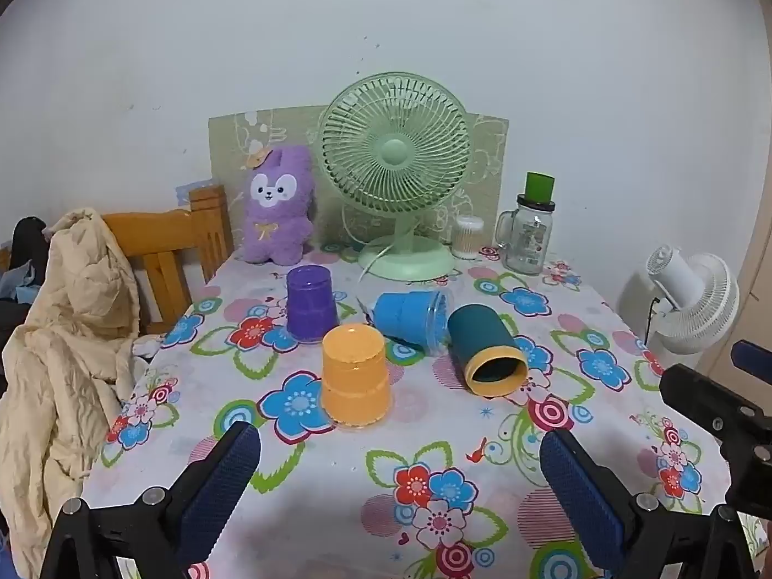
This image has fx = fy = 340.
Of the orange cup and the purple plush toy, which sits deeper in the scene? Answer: purple plush toy
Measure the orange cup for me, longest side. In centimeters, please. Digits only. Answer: 9.2
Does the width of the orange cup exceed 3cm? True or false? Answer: True
